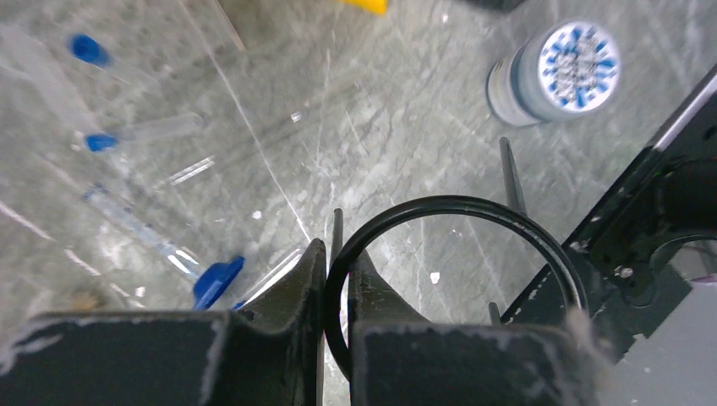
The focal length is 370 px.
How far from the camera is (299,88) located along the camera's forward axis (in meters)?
0.290

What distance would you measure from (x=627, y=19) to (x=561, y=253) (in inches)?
12.56

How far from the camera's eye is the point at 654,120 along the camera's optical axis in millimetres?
327

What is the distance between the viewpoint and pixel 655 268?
12.89 inches

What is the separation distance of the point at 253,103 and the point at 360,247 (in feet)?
0.688

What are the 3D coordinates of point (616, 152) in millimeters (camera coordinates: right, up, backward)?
(234, 47, -326)

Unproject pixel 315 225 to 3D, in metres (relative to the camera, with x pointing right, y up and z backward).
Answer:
(-0.034, -0.017, -0.302)

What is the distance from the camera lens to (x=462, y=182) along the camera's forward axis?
312mm

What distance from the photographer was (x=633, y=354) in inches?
13.54

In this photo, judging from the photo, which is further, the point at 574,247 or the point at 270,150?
the point at 574,247

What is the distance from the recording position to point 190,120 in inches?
11.16

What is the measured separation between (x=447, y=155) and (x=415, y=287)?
116mm

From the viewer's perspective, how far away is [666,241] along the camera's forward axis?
1.047 ft

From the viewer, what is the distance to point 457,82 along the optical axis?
0.304 metres

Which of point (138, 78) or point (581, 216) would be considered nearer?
point (138, 78)

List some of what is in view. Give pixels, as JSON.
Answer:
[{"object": "black wire ring stand", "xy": [456, 204]}]

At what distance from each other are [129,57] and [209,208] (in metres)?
0.128

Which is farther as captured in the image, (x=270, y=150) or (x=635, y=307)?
(x=635, y=307)
